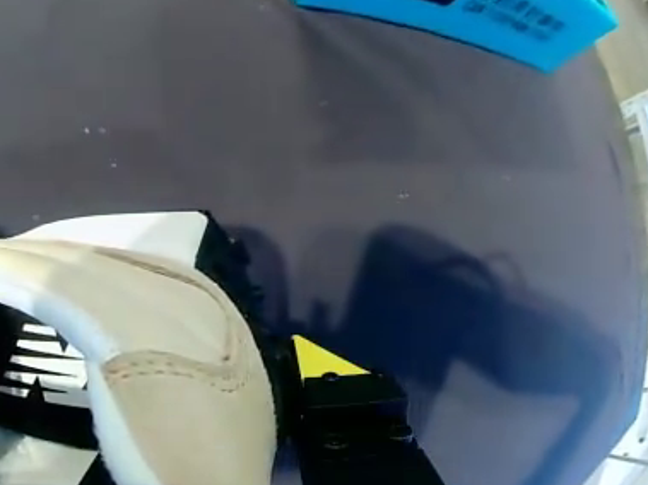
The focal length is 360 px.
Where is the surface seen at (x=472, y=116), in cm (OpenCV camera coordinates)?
(14.5, -11.4, 30.8)

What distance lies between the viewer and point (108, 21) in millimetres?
197

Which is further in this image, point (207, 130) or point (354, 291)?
point (354, 291)

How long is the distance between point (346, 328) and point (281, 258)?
66 millimetres

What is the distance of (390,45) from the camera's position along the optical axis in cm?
28.3

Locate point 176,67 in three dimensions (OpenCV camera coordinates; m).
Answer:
(-0.100, -0.122, 0.215)

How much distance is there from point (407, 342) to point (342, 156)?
0.144 meters

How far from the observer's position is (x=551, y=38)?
0.303m

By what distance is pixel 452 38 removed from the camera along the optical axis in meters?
0.312

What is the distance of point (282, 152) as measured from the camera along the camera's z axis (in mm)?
236

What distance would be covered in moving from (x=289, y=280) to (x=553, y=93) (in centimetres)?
42.5

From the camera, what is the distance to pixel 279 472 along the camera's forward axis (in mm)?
214

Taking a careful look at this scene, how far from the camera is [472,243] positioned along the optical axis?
0.289 m

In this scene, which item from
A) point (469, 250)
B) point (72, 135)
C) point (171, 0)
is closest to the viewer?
point (72, 135)

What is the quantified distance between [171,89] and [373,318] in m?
0.212

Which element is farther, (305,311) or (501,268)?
(501,268)

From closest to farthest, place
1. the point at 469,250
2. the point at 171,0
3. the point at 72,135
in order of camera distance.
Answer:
the point at 72,135 < the point at 171,0 < the point at 469,250

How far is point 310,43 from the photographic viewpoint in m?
0.254

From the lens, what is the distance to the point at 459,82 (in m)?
0.308

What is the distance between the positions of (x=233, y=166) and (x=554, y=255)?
33.9 cm

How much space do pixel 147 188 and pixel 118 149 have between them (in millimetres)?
34

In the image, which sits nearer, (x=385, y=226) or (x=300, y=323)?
(x=300, y=323)

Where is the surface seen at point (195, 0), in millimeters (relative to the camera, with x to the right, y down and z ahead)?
(-95, -191, 224)
